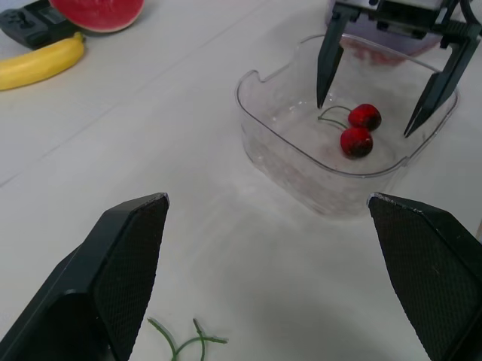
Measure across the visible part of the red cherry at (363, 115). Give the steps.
Actual size ≈ 3.2 cm
Edge pixels: (350, 112), (380, 120)
Apparent size = √((380 − 350)² + (120 − 112)²) = 31 px
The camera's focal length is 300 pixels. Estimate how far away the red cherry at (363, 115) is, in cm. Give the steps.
Distance from the camera = focal length × actual size ÷ apparent size = 300 × 3.2 ÷ 31 = 31.0 cm
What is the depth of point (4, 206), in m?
0.275
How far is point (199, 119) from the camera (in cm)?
33.2
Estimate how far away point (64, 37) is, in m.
0.445
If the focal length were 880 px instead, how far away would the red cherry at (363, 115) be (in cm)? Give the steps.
Distance from the camera = focal length × actual size ÷ apparent size = 880 × 3.2 ÷ 31 = 90.8 cm
